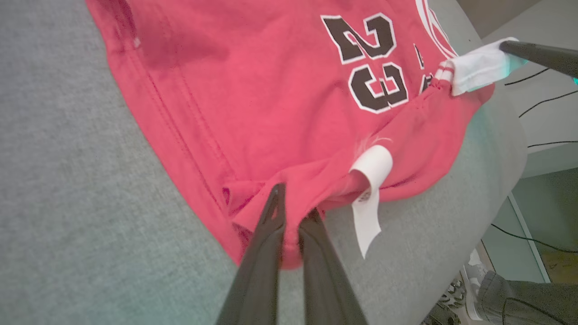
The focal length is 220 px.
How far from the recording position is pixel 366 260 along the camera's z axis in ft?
0.548

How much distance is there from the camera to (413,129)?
18.4 centimetres

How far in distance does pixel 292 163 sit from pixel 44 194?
0.395 feet

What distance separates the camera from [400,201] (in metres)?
0.196

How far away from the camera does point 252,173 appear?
129 mm

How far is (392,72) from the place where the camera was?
0.688 feet

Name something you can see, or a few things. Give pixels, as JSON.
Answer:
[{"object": "red hem", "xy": [292, 241]}]

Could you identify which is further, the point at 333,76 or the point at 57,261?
the point at 333,76

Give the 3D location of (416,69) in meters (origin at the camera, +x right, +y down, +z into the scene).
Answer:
(0.131, -0.108, 0.225)

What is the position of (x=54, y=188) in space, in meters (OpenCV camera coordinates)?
(-0.106, 0.007, 0.095)

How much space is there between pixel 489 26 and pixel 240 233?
1.221m

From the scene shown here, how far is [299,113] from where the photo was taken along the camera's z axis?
14.5 centimetres

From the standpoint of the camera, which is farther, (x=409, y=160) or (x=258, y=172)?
(x=409, y=160)

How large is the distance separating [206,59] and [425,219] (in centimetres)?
22.9

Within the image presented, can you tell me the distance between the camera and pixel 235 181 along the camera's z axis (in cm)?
12.5

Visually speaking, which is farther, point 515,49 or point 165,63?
point 515,49

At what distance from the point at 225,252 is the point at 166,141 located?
68mm

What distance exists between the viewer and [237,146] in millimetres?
129
